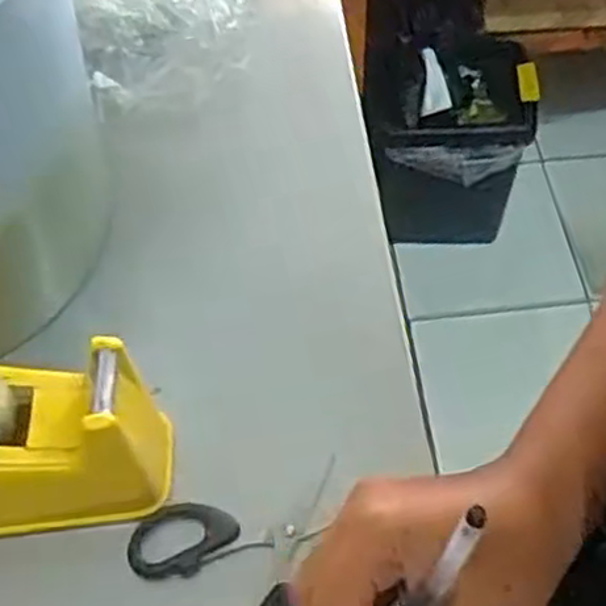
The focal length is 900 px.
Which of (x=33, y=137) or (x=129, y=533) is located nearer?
(x=129, y=533)

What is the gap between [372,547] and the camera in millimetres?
360

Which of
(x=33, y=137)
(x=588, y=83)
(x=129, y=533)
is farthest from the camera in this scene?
(x=588, y=83)

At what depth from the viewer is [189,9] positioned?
0.553m

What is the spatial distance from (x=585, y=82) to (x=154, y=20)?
114.8 centimetres

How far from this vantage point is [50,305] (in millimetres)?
506

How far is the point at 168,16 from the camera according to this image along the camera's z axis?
0.549 meters

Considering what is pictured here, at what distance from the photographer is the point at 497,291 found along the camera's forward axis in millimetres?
1524

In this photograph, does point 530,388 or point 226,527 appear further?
point 530,388

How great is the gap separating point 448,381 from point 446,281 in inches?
6.52

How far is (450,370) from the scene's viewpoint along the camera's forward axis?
1524mm

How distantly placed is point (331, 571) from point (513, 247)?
1.271 metres

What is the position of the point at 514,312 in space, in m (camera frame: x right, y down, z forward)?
(0.354, 0.013, 1.523)

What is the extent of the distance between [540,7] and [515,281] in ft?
1.480

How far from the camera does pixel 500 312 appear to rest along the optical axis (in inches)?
59.83

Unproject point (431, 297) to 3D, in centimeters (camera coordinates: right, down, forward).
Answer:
(21.6, -1.1, 152.0)

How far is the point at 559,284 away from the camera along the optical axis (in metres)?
1.525

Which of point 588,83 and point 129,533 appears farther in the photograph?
point 588,83

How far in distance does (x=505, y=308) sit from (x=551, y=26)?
464 millimetres

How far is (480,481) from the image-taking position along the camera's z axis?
0.385 metres

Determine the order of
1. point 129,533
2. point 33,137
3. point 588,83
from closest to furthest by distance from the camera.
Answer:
point 129,533 → point 33,137 → point 588,83

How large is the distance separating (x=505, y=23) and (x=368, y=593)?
1.164m

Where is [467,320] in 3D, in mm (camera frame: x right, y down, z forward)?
(273, 26, 1515)
